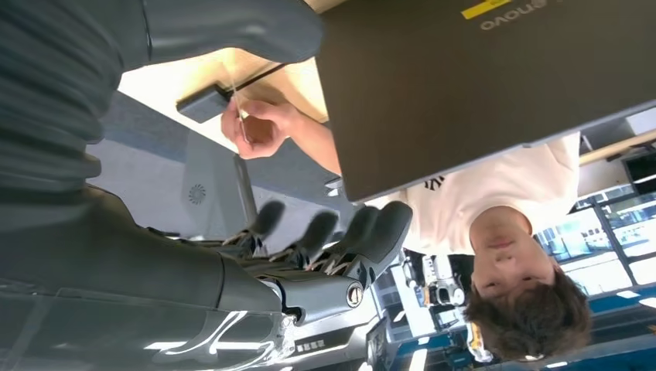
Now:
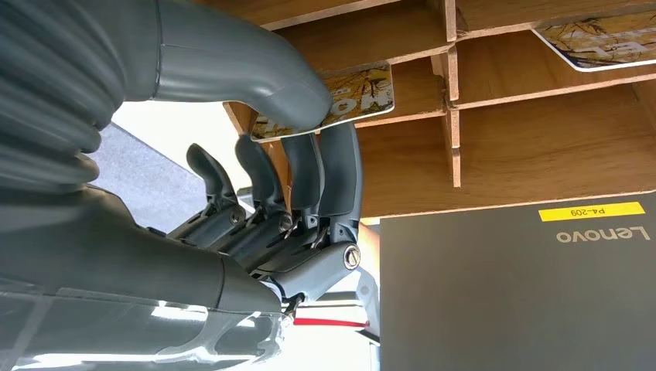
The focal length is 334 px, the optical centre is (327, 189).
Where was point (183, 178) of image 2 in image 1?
[133, 157]
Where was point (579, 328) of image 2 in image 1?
[510, 88]
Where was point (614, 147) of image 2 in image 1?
out of view
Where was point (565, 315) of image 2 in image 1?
[498, 84]
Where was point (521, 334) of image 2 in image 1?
[464, 111]
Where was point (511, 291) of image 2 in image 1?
[450, 83]
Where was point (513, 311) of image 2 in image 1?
[454, 97]
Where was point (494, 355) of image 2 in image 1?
[444, 135]
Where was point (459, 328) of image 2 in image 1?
[410, 127]
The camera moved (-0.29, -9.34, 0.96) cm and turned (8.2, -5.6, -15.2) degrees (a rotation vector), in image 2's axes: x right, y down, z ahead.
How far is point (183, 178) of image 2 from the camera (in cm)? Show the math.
Same point in image 1: (133, 157)
Lens distortion: small
With the camera's turn undone = (133, 157) rotated by (-8.2, 5.6, 15.2) degrees = (184, 162)
Disparity in y = 162 − 178 = -16 px
Pixels from centre = 162 − 189 = -27 px
Depth = (focal length × move down − pixels from centre × move ahead) ÷ disparity = (334 × (-9.34) − (-27) × 0.96) ÷ (-16) = (-3119.56 − (-25.92)) ÷ (-16) = -3093.64 ÷ (-16) = 193.4 cm
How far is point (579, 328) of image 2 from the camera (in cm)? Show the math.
Same point in image 1: (510, 88)
Lens distortion: small
With the camera's turn undone = (510, 88) rotated by (-8.2, 5.6, 15.2) degrees = (565, 190)
Disparity in y = 190 − 328 = -138 px
Pixels from centre = 190 − 189 = 1 px
Depth = (focal length × move down − pixels from centre × move ahead) ÷ disparity = (334 × (-9.34) − 1 × 0.96) ÷ (-138) = (-3119.56 − 0.96) ÷ (-138) = -3120.52 ÷ (-138) = 22.6 cm
